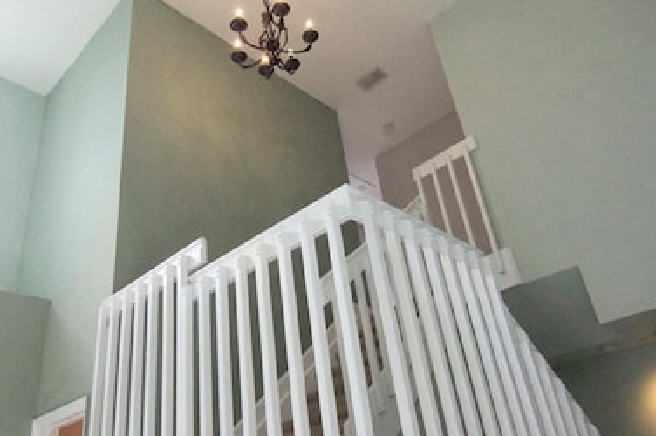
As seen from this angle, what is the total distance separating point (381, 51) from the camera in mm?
5313

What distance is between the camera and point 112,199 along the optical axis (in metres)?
3.36

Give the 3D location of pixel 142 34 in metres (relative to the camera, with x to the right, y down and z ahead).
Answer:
(-1.47, -1.45, 4.06)

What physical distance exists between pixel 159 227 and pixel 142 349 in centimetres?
102

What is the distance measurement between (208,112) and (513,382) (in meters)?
3.19

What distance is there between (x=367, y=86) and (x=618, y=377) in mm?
3623

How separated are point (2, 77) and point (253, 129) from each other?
2430 millimetres

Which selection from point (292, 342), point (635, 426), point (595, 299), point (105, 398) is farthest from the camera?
point (635, 426)

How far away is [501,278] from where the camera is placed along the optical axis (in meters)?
3.64

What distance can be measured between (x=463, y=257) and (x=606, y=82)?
7.33ft

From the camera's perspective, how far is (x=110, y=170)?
11.5 ft

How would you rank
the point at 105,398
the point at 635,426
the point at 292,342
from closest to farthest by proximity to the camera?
the point at 292,342 < the point at 105,398 < the point at 635,426

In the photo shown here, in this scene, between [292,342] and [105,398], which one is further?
[105,398]

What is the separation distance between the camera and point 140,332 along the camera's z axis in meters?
2.57

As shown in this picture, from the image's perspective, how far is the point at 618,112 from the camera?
360cm

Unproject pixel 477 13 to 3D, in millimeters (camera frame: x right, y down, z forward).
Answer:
(1271, -1761, 4590)

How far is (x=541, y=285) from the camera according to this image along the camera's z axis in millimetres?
3580

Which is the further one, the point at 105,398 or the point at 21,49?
the point at 21,49

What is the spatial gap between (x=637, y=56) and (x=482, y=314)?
253cm

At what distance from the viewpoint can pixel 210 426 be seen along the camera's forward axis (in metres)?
1.89

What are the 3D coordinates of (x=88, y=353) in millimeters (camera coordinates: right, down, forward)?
(-1462, 822, 3096)

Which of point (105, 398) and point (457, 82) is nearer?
point (105, 398)

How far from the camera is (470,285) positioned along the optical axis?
2216mm
